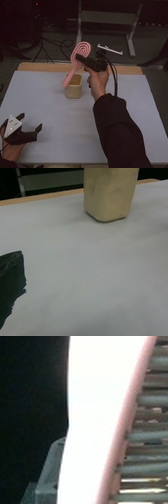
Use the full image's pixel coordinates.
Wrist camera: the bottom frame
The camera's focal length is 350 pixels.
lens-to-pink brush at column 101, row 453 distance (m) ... 0.064
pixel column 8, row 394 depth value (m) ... 1.195
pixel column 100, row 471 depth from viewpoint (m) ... 0.064
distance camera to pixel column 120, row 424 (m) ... 0.063
